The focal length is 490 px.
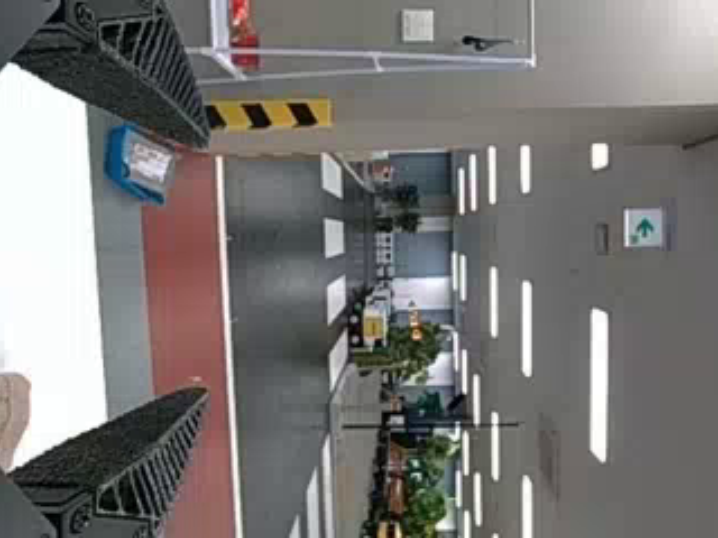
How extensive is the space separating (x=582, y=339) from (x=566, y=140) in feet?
8.21

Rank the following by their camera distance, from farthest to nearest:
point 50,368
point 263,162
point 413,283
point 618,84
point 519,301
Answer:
point 413,283, point 519,301, point 263,162, point 618,84, point 50,368

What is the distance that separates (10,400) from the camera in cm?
33.8

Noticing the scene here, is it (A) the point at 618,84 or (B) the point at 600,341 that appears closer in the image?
(A) the point at 618,84

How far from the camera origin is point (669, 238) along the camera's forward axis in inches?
110.14

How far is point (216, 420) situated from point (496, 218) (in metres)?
6.55

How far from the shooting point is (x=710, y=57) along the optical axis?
70.88 inches

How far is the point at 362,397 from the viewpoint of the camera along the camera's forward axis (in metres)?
9.65

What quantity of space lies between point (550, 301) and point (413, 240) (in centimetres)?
817.1

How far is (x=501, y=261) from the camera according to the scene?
313.96 inches

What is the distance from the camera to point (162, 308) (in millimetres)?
2289

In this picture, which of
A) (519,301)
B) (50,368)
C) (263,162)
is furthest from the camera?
(519,301)

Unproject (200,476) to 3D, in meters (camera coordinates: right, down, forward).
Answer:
(-0.828, 1.098, 2.637)

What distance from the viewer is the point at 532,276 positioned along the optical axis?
19.865 feet

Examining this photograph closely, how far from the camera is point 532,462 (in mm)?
6124

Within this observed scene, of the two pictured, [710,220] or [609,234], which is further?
[609,234]

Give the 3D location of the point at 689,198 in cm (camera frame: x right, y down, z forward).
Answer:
(186.9, -40.0, 257.7)

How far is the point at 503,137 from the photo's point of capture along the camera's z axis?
2.41 metres

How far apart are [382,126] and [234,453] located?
88.25 inches

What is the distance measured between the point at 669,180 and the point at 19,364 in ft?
10.71

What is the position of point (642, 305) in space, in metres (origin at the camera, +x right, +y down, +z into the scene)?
(1.944, 0.254, 3.162)

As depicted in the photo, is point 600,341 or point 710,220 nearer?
point 710,220

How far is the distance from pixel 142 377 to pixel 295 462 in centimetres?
302.0
